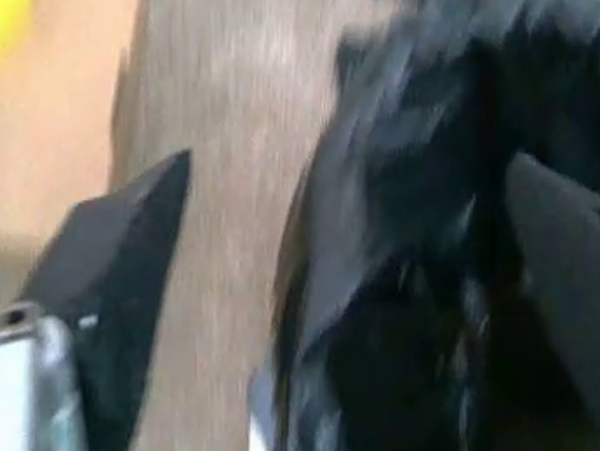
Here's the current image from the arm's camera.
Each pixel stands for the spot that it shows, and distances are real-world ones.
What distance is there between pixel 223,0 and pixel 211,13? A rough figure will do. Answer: Roughly 14 mm.
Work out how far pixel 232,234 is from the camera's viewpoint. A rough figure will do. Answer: Roughly 457 mm.
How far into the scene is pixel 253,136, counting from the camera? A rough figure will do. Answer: Roughly 471 mm.
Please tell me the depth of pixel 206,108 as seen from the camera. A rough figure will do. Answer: Roughly 470 mm.
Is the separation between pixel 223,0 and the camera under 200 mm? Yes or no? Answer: No.
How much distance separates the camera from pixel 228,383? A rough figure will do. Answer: Roughly 435 mm.
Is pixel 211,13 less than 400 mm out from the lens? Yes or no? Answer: No.
